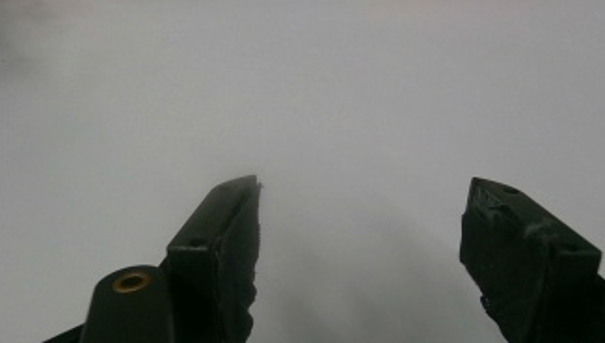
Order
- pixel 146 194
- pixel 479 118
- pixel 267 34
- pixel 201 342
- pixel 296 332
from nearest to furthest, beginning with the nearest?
pixel 201 342, pixel 296 332, pixel 146 194, pixel 479 118, pixel 267 34

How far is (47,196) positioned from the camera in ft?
0.608

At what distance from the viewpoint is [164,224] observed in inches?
6.98

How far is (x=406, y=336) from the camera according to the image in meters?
0.148

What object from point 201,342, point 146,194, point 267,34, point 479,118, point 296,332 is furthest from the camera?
point 267,34

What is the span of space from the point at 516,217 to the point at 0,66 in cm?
27.5

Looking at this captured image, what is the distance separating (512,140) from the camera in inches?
8.26

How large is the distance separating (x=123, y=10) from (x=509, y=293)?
0.285 meters

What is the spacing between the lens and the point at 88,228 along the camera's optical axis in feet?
0.576

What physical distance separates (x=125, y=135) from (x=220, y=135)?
0.155ft

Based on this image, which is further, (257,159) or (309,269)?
(257,159)

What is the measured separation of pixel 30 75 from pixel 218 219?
21.5 cm

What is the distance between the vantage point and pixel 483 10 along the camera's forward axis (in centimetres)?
28.6

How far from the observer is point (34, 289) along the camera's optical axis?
159 millimetres

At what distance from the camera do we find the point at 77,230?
17.5 centimetres

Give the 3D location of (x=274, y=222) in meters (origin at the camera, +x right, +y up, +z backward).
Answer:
(-0.012, -0.023, -0.178)

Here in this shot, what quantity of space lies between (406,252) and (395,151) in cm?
5.6

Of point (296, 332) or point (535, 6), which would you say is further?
point (535, 6)

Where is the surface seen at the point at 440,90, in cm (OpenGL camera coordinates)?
(8.0, 4.7, -23.3)

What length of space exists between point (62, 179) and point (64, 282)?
52 mm

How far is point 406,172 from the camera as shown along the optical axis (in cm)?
19.6

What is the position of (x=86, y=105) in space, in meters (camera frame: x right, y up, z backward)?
(-0.114, 0.035, -0.221)

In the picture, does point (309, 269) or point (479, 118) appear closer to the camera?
point (309, 269)
